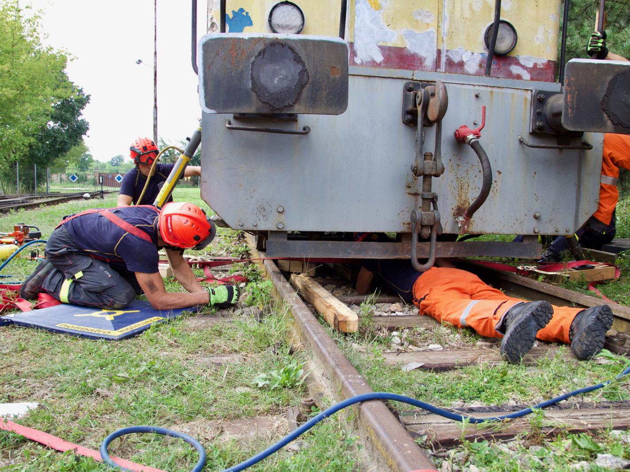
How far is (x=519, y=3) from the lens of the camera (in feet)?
11.9

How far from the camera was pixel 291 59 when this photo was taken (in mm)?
2843

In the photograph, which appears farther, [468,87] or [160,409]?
[468,87]

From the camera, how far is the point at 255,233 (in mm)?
4301

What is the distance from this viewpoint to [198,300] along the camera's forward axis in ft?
11.6

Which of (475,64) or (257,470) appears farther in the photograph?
(475,64)

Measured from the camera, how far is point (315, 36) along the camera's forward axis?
2820 millimetres

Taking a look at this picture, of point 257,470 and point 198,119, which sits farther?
point 198,119

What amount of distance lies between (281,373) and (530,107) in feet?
8.36

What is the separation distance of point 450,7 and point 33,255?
193 inches

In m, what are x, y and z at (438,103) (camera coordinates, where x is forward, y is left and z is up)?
(2.99, -0.74, 0.79)

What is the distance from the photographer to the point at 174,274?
149 inches

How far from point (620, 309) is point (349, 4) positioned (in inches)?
102

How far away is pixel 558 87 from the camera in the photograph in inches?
141

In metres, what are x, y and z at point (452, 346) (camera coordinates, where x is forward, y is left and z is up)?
(2.84, -0.78, -0.63)

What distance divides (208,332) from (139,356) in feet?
1.61

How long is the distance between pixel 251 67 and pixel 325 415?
77.9 inches

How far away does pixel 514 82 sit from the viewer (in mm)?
3496

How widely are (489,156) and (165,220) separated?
7.32 feet

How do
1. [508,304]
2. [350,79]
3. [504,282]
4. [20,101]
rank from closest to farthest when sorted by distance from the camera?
[508,304], [350,79], [504,282], [20,101]

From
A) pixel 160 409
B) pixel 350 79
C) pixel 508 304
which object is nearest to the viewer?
pixel 160 409

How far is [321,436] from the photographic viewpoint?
5.53ft

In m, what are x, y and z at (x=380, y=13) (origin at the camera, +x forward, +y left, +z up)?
(3.43, -0.45, 1.53)
